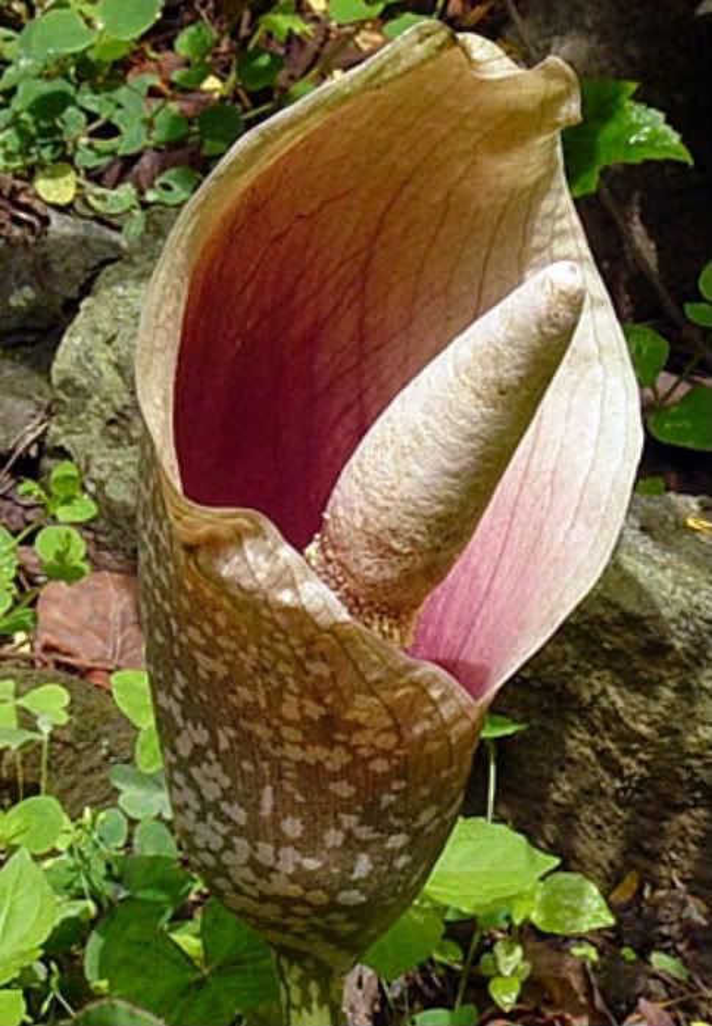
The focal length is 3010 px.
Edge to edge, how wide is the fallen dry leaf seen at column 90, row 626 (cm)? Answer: It's about 2.8 cm across.
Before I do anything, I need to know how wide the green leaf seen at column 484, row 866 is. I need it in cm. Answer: 1.9 cm or so.
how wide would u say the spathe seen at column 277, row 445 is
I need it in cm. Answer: It's about 8.4 cm across.
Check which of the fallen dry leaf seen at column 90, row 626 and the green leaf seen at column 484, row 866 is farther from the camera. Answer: The fallen dry leaf is more distant.
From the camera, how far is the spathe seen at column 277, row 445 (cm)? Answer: Looks like 57.0 cm.
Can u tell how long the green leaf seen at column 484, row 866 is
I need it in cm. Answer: Estimated 2.8 cm.
